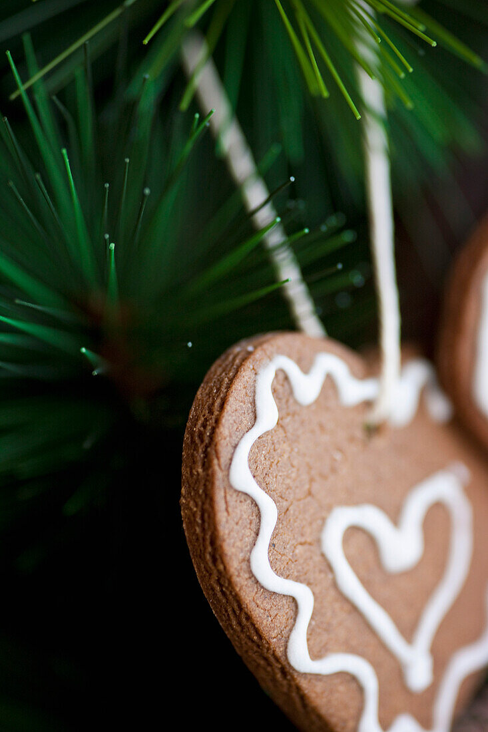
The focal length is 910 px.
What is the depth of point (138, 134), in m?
0.109
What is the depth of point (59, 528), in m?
0.124
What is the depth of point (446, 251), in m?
0.146
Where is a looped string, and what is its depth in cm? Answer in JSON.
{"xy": [380, 234], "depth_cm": 11.7}
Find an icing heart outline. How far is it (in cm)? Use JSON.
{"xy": [402, 560], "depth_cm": 11.8}
